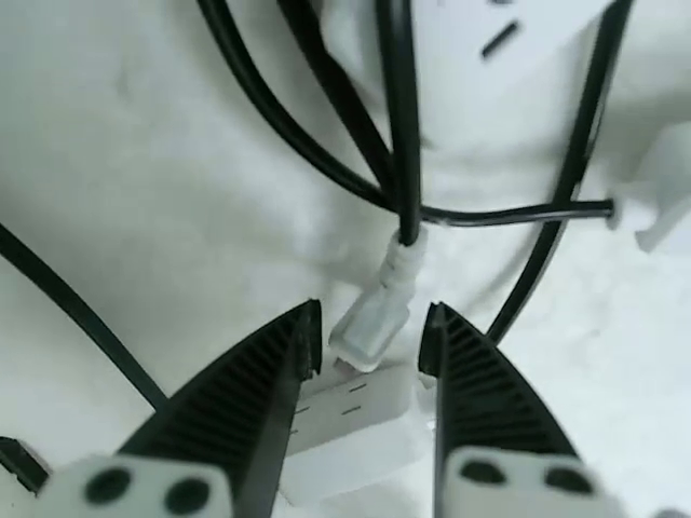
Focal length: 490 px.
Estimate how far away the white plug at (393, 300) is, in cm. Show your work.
Actual size ≈ 1.2 cm
Endpoints: (370, 285), (409, 310)
Size in the image = √((409 - 370)² + (310 - 285)²) = 46 px
Distance = focal length × actual size / size in the image = 490 × 1.2 / 46 = 12.8 cm
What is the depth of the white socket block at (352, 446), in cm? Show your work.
Actual size ≈ 3.0 cm
Endpoints: (333, 389), (366, 484)
Size in the image = √((366 - 333)² + (484 - 389)²) = 101 px
Distance = focal length × actual size / size in the image = 490 × 3.0 / 101 = 14.6 cm
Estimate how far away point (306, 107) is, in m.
0.106
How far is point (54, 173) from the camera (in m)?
0.116
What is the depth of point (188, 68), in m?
0.101
